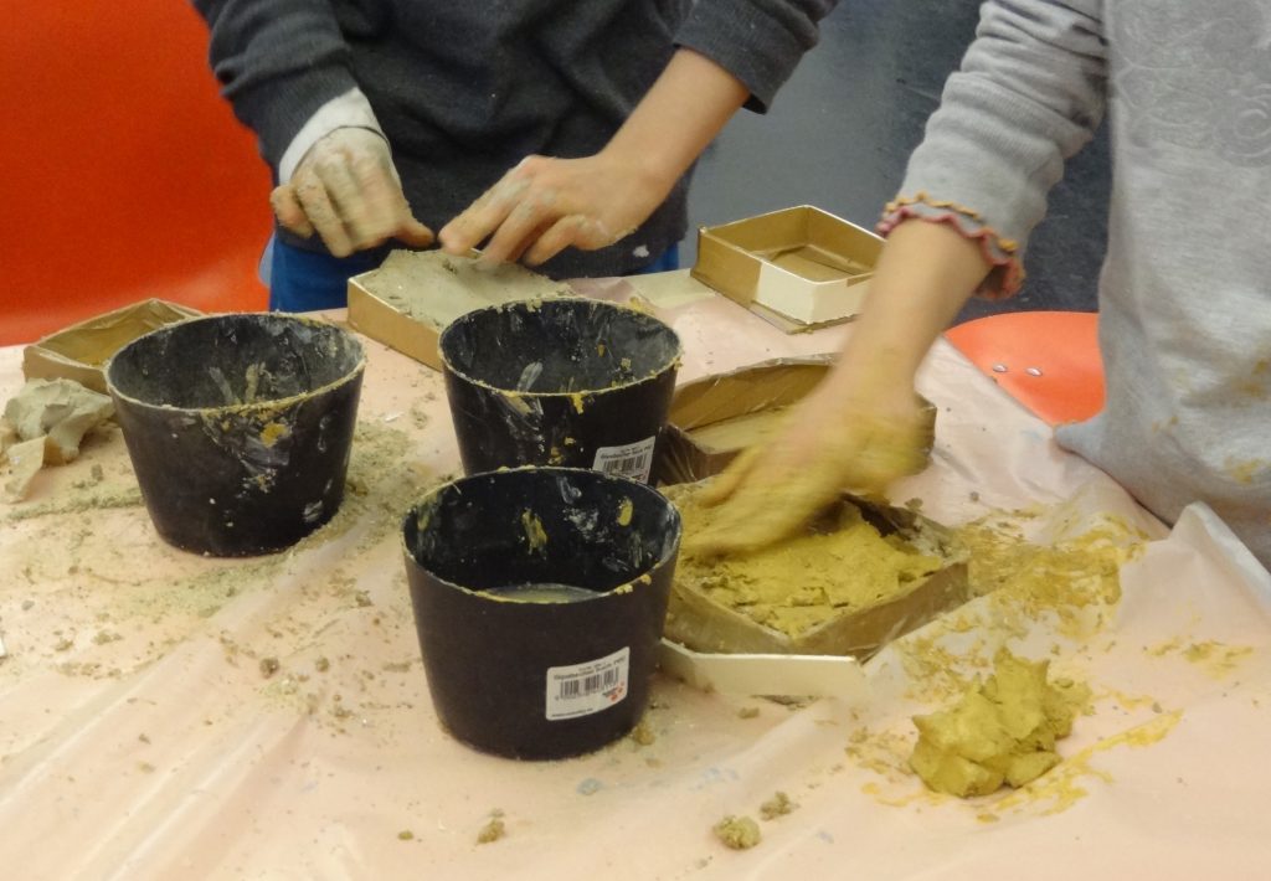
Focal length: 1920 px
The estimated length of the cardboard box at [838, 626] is 0.169 m.
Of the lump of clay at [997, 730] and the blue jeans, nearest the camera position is the lump of clay.
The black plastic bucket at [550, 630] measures 0.151 m across.
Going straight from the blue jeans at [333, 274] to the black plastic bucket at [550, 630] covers 0.712 m.
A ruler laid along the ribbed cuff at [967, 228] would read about 0.092 m.
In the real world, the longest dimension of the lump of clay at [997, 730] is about 0.094 m.
